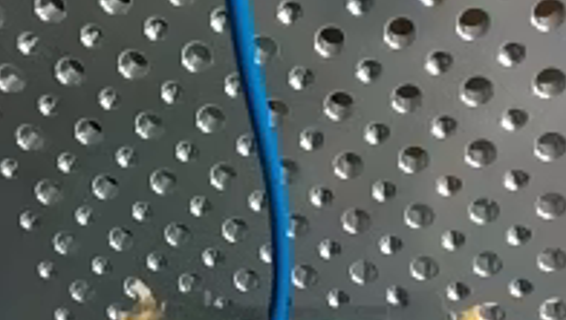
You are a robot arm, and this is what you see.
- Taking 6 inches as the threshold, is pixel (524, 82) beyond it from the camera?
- Yes.
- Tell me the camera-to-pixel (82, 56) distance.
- 10.5 inches.
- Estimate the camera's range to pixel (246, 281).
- 11.7 inches.
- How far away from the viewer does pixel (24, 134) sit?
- 11.1 inches.
